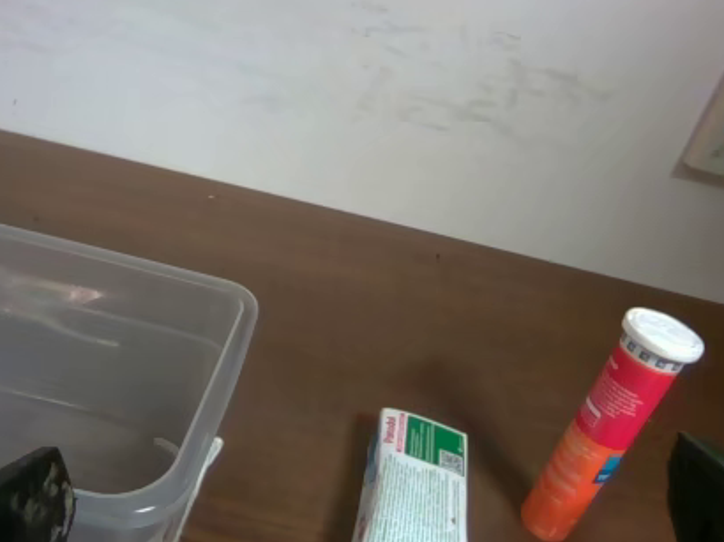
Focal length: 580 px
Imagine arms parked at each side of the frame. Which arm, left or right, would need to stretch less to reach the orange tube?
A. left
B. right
B. right
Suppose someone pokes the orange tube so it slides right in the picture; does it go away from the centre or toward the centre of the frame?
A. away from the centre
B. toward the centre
A. away from the centre
